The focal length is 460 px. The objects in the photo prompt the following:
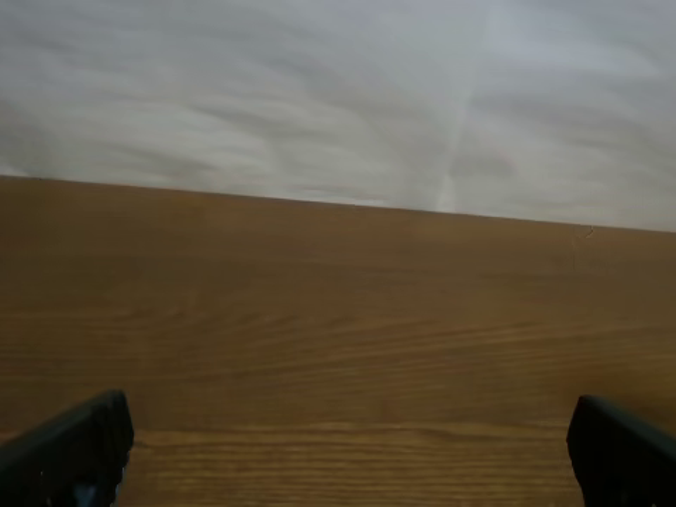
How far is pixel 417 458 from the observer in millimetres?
300

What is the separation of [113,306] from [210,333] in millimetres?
90

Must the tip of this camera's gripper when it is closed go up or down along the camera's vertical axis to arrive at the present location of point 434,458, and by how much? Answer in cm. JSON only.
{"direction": "down", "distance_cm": 10.1}

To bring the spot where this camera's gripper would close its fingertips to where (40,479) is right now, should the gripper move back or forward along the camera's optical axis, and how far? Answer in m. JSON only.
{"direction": "back", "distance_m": 0.022}

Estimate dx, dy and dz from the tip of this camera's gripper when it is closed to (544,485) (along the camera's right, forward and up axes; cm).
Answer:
(13.4, 19.8, -11.6)

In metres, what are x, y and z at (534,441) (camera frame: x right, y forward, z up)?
(0.142, 0.326, -0.136)

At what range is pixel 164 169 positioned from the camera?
60.6 cm

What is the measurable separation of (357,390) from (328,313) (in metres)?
0.10

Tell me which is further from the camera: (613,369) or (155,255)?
(155,255)

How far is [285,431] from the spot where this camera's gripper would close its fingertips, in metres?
0.23

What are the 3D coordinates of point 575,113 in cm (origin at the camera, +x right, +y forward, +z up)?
(33.4, 63.4, 19.7)

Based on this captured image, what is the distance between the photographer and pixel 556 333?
452 mm

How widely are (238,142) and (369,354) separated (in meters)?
0.35

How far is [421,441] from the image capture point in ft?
1.02

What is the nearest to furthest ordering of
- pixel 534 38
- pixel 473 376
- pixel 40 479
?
1. pixel 40 479
2. pixel 473 376
3. pixel 534 38

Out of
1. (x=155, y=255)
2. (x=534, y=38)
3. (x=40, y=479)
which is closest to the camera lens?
(x=40, y=479)

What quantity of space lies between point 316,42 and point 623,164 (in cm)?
49.5

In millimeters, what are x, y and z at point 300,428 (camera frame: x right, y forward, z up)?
(-25, 308, -118)

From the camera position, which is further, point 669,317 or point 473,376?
point 669,317

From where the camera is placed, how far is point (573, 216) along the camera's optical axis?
2.373 feet

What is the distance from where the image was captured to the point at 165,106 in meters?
0.56

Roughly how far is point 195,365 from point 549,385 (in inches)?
11.46

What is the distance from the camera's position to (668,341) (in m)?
0.47

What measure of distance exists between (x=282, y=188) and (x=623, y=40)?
0.49 m

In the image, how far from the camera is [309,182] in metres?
0.64

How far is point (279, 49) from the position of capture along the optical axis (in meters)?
0.55

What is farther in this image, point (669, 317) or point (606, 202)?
point (606, 202)
